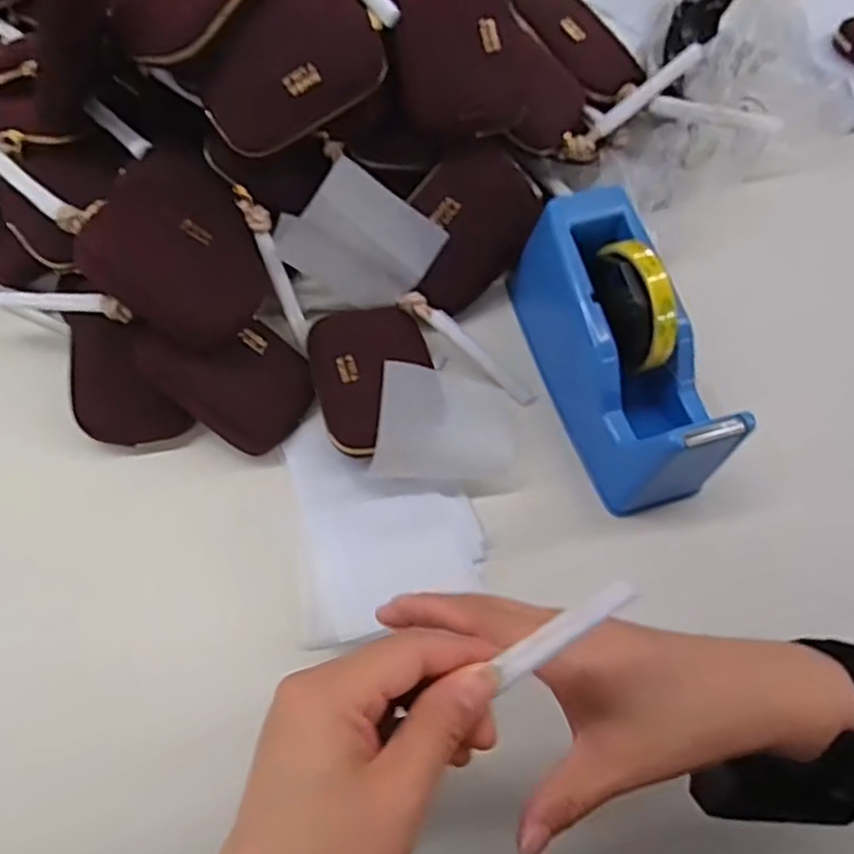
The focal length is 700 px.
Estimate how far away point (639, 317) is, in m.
0.434
